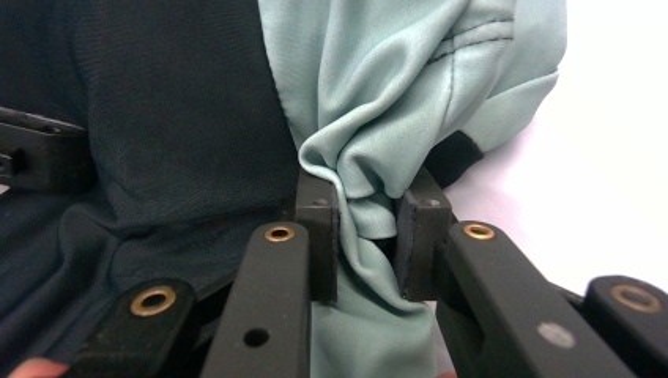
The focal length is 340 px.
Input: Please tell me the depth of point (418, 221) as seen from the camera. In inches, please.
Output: 3.2 inches
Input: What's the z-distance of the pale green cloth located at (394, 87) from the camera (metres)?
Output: 0.081 metres
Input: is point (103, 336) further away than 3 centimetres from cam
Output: yes
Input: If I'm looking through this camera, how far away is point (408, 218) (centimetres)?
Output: 8.2 centimetres
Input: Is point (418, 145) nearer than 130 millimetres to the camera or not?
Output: yes
